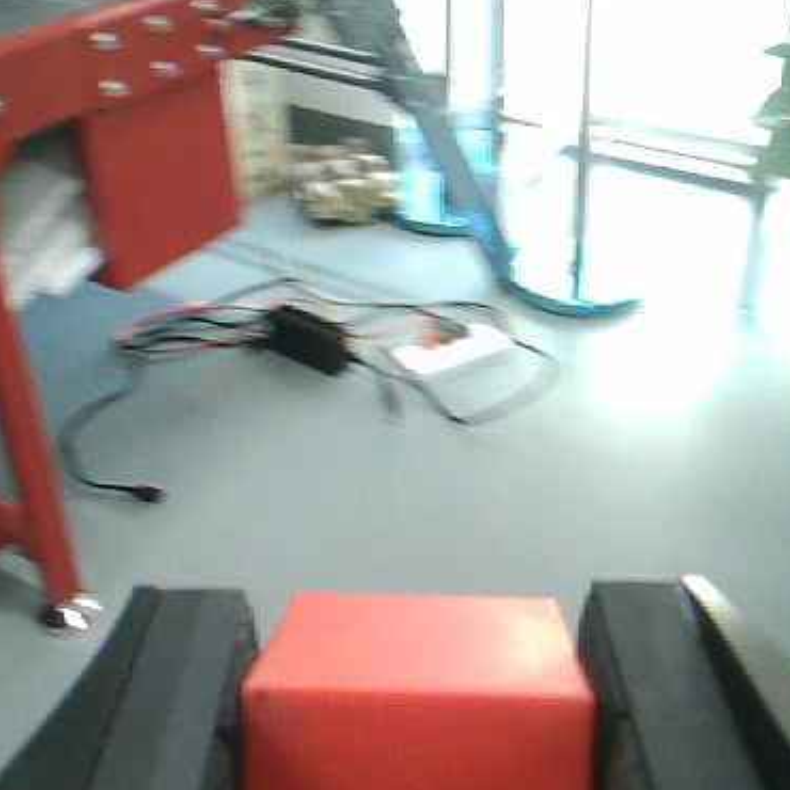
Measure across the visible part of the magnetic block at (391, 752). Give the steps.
Real span ≈ 3.0 cm
Opposite edges: (244, 752), (592, 752)
Span in pixels = 592 − 244 = 348 px
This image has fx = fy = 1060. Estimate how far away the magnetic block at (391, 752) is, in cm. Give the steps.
Depth = focal length × real span ÷ span in pixels = 1060 × 3.0 ÷ 348 = 9.1 cm
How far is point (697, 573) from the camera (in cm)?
153.9
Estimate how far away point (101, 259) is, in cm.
137.0
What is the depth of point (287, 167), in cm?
272.8
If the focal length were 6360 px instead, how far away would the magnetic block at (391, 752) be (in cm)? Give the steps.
Depth = focal length × real span ÷ span in pixels = 6360 × 3.0 ÷ 348 = 54.8 cm
